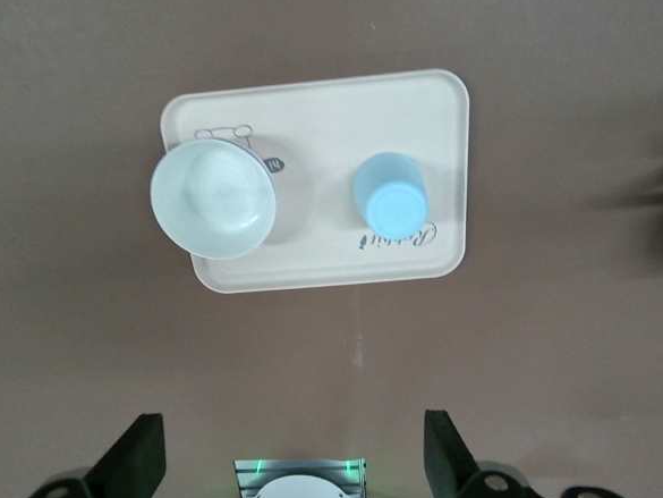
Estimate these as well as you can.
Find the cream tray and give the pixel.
(447, 157)

